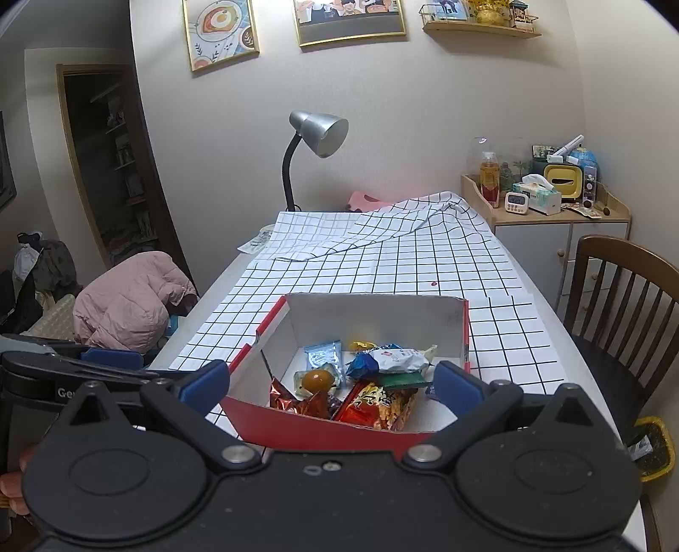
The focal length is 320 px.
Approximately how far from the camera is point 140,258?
1115 millimetres

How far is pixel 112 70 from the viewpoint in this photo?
1.702 meters

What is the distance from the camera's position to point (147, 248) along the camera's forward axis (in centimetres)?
299.6

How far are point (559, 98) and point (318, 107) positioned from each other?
0.987 metres

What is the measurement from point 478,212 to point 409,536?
1.054m

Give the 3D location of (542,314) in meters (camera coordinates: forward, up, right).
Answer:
(0.499, -0.045, 0.391)

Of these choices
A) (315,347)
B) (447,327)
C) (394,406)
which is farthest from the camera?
(315,347)

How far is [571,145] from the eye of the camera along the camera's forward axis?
0.881m

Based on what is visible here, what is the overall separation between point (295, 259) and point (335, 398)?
525 mm

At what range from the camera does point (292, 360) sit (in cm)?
52.4

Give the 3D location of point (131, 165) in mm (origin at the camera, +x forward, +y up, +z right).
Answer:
(2639, 1308, -2128)

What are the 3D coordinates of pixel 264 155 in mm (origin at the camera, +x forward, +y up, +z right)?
(1146, 530, -274)

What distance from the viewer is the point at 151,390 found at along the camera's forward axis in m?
0.077

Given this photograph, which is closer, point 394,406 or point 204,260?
point 394,406

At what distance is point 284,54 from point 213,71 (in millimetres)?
300

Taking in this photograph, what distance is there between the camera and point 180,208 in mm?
1298

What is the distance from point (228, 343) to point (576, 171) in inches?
49.05

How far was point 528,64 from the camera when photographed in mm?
813

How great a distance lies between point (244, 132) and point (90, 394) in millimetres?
1257

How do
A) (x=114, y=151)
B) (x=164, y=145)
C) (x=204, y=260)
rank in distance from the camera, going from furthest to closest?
1. (x=114, y=151)
2. (x=204, y=260)
3. (x=164, y=145)

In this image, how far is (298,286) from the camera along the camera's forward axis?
749 millimetres

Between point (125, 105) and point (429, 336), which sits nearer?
point (429, 336)
